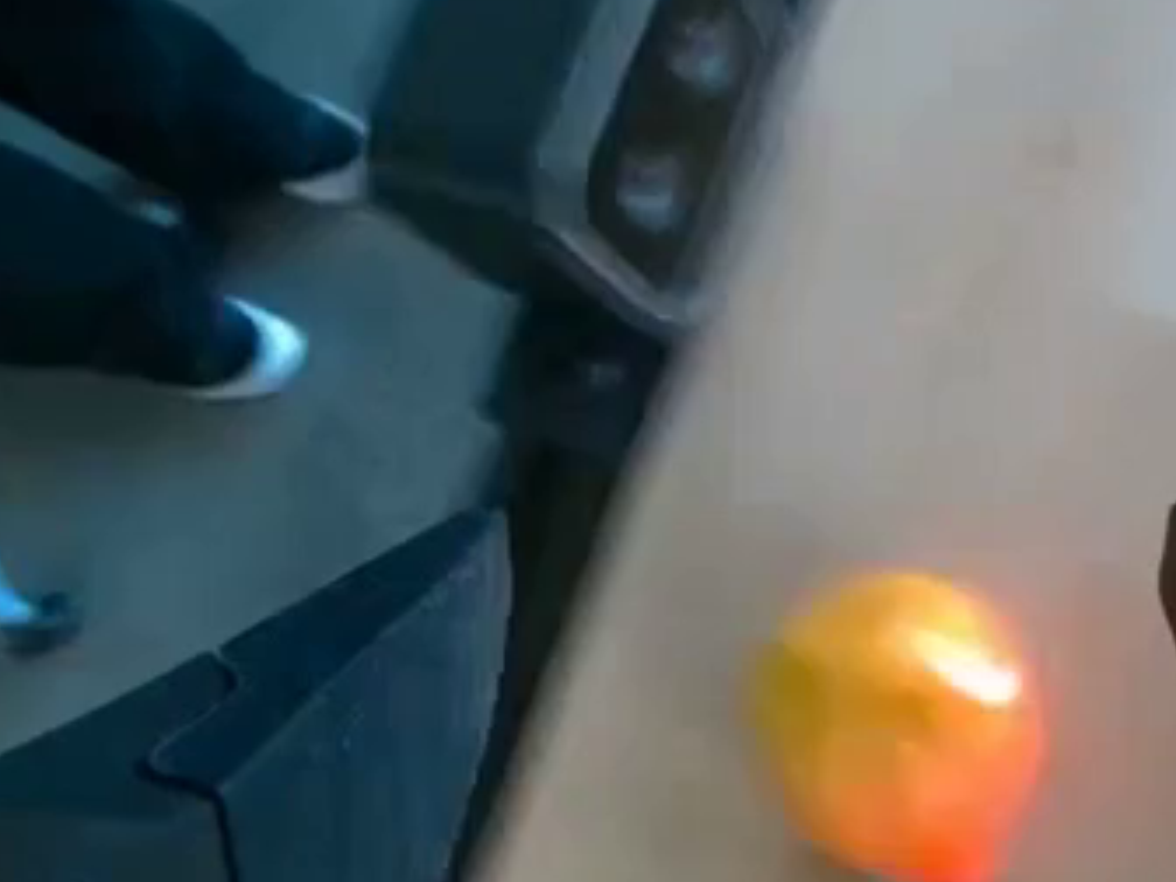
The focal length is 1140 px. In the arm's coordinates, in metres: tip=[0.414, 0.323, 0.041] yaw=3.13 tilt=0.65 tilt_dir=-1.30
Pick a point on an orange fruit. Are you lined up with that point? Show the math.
Orange fruit: at (894, 705)
Going straight down, the gripper lands at: (880, 558)
Gap right in the picture ≈ 0.002 m
Gap up in the picture ≈ -0.016 m
Picture right, in the arm's axes = (cos(yaw), sin(yaw)) = (cos(3.13), sin(3.13)) = (-1.000, 0.012)
Picture up, in the arm's axes = (-sin(yaw), cos(yaw)) = (-0.012, -1.000)
Move = gap right * picture right + gap up * picture up = 0.002 * (-1.000, 0.012) + (-0.016) * (-0.012, -1.000) = (-0.002, 0.016) m
New position = tip + move = (0.414, 0.323) + (-0.002, 0.016) = (0.412, 0.339) m
Distance to move = sqrt((-0.002)^2 + 0.016^2) = 0.016 m
Lined up (within 0.02 m)? 0.016 < 0.02, so yes
